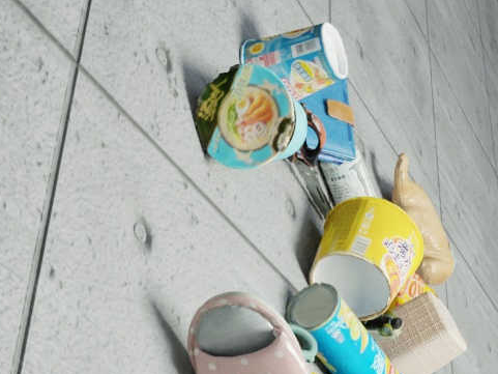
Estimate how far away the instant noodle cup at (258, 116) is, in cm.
105.9
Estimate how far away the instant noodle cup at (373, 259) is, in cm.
121.9
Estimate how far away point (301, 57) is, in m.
1.133
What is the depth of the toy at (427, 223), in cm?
157.5
